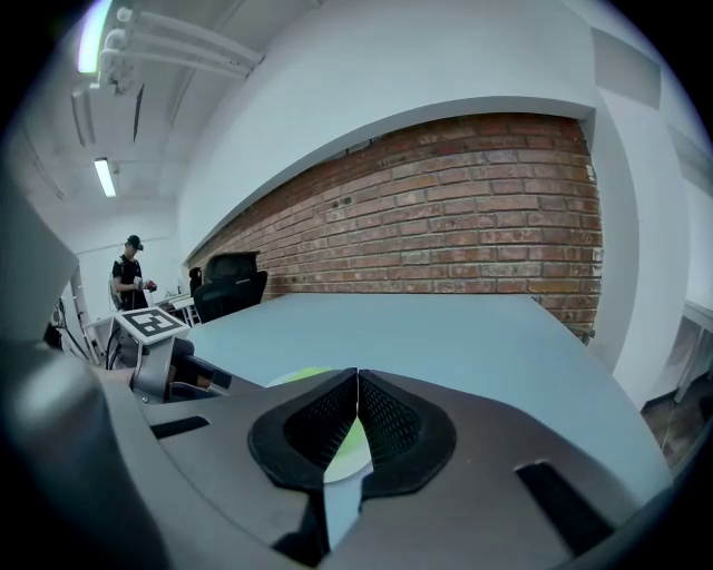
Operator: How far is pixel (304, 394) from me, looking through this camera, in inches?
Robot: 2.9 in
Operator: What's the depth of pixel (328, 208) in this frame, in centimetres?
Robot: 76.4 cm
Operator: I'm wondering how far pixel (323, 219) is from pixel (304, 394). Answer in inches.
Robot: 32.5 in
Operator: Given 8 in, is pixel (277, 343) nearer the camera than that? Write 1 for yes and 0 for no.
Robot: 0
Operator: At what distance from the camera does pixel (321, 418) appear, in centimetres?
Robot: 7.0 cm
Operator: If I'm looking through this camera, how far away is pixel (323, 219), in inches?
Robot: 31.2 in
